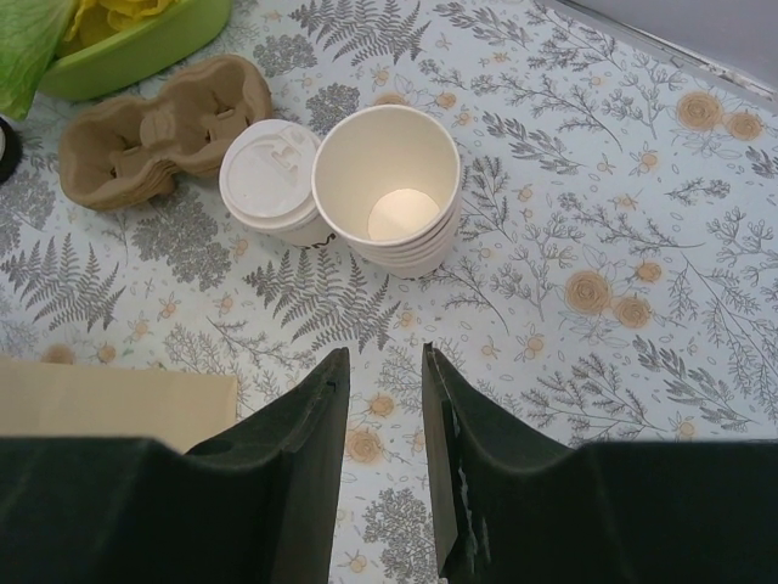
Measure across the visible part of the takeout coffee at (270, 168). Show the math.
Physical span ≈ 8.7 cm
Endpoints: (265, 121), (277, 233)
Span in the image = √((277 - 265)² + (233 - 121)²) = 113 px
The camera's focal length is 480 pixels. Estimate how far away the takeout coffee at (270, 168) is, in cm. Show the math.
Distance from the camera = focal length × physical span / span in the image = 480 × 8.7 / 113 = 37.0 cm
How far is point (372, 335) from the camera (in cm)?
44.4
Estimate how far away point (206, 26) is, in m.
0.50
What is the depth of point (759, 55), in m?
0.42
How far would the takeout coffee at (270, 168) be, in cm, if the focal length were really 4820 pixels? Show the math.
Distance from the camera = focal length × physical span / span in the image = 4820 × 8.7 / 113 = 371.1 cm
